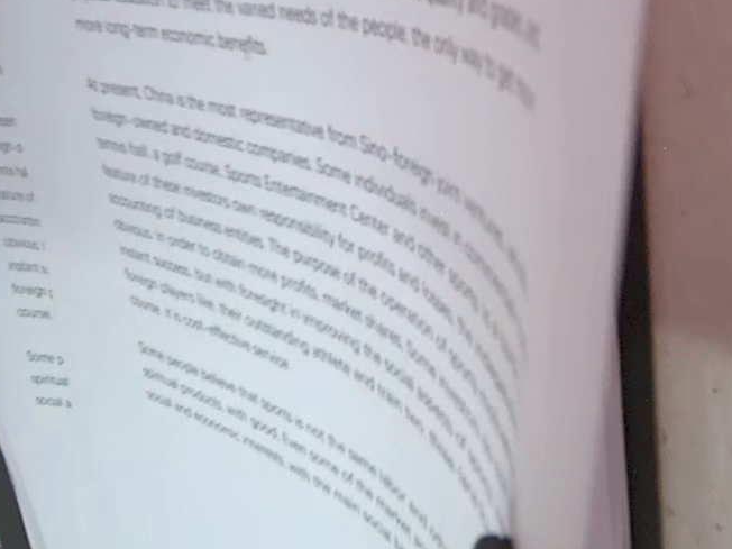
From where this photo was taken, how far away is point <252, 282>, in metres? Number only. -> 0.168
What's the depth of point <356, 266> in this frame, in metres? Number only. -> 0.144
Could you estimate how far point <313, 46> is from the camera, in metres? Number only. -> 0.130
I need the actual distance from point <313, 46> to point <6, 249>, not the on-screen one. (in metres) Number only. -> 0.135
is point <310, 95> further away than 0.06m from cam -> Yes.
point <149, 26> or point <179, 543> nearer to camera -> point <149, 26>
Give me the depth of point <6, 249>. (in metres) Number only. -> 0.230
